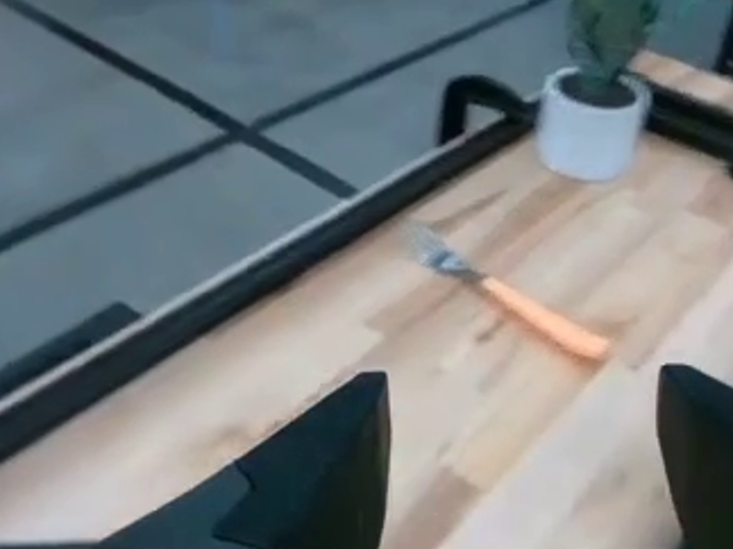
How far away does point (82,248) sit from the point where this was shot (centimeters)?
I'd estimate 199.7 centimeters.

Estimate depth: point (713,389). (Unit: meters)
0.091 meters, roughly.

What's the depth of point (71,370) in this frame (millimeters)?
It's about 504 millimeters away.

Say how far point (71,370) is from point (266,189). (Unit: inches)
It's about 67.7 inches.

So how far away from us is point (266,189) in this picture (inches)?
About 86.3 inches from the camera.

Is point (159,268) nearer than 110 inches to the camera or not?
yes

